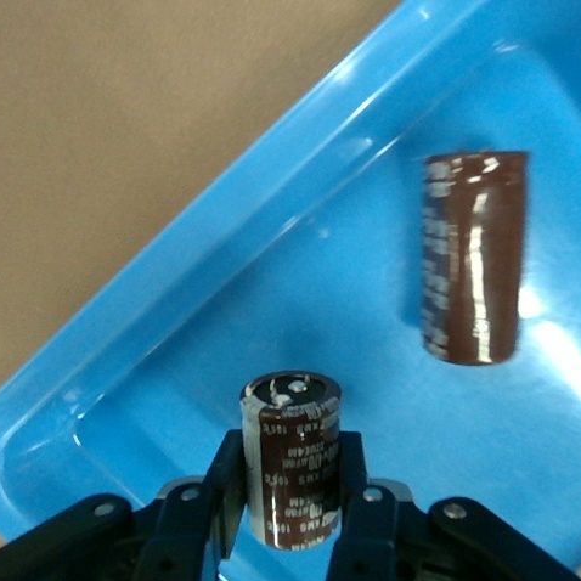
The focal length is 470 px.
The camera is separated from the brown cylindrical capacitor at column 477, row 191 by 12.4 centimetres.
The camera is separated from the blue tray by 16.3 centimetres.
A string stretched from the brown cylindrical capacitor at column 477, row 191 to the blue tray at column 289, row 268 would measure 6.7 centimetres.
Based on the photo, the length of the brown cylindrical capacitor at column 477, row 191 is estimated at 5.9 centimetres.
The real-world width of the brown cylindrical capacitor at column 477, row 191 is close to 2.7 centimetres.
